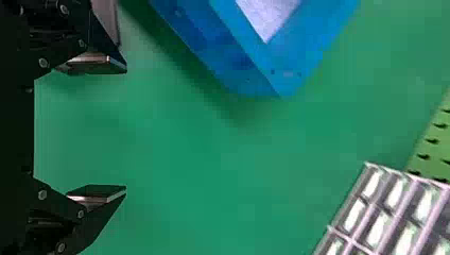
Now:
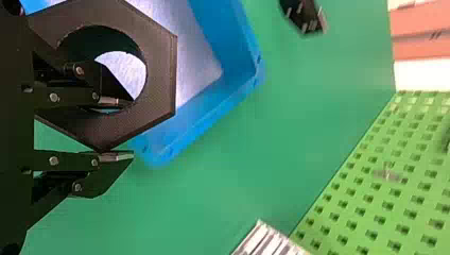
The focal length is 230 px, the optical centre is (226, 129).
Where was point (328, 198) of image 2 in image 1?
[441, 126]
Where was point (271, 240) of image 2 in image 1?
[395, 180]
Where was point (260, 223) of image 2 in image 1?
[371, 165]
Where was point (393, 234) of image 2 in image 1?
out of view
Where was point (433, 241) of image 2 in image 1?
out of view
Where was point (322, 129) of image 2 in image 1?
[426, 41]
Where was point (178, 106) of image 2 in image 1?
[274, 30]
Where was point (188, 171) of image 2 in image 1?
[291, 114]
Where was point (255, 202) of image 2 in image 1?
[362, 141]
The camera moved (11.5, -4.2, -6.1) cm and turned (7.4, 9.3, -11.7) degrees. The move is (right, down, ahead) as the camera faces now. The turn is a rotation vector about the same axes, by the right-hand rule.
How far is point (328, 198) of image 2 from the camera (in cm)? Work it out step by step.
Same point in image 1: (441, 126)
Lens distortion: small
Without the rotation = (441, 126) rotated by (-7.4, -9.3, 11.7) degrees = (377, 190)
Disparity in x = 377 - 328 = 49 px
Pixels from centre = 377 - 226 = 151 px
Depth = (focal length × move right - pixels from centre × move ahead) / disparity = (230 × 11.5 - 151 × (-6.1)) / 49 = (2645 - (-921.1)) / 49 = 3566.1 / 49 = 72.8 cm
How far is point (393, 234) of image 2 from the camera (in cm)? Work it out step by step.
Same point in image 1: out of view, so can't triangulate
Estimated depth ≈ 55.1 cm
